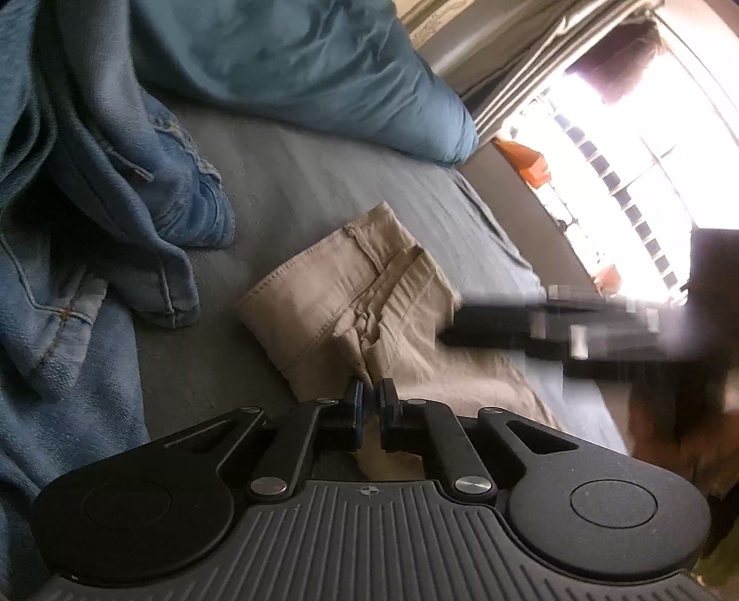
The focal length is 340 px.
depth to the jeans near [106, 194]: 8 cm
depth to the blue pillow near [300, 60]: 24 cm
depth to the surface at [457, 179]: 78 cm
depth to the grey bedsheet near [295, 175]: 27 cm
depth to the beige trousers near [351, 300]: 20 cm
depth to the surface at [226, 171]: 21 cm
